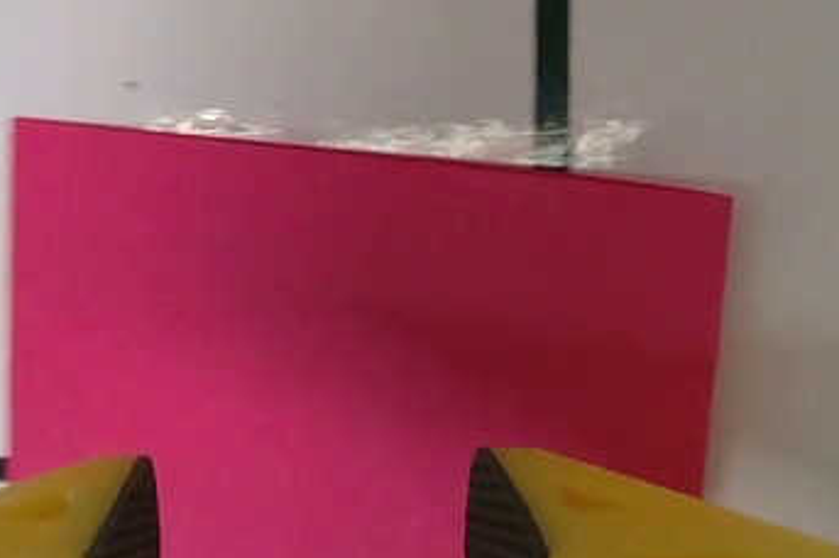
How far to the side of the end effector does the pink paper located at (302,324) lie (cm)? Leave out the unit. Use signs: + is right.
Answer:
-0.1
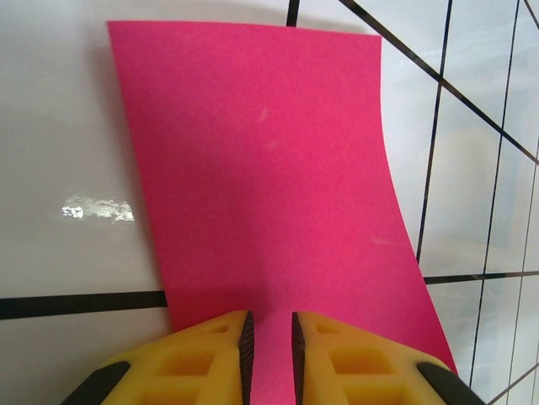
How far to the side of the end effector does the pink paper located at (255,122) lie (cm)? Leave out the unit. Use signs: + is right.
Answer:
-0.5
